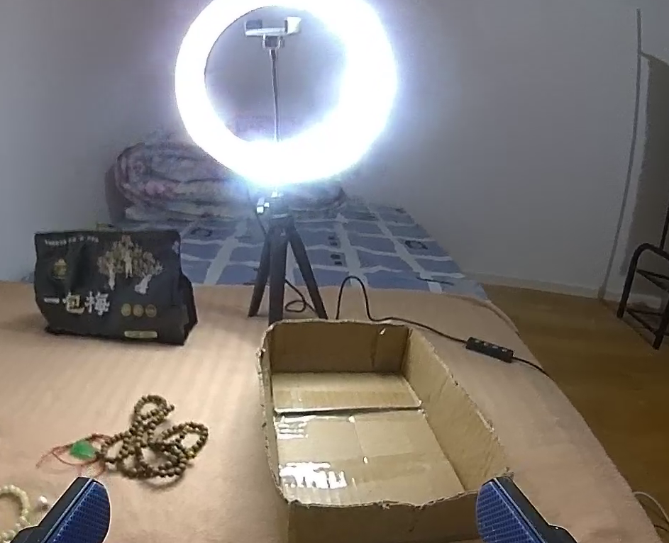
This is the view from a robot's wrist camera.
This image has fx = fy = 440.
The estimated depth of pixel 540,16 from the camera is 1.55 meters.
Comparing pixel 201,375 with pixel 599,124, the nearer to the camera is pixel 201,375.
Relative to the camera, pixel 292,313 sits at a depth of 0.66 meters.
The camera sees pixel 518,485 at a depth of 0.34 meters.
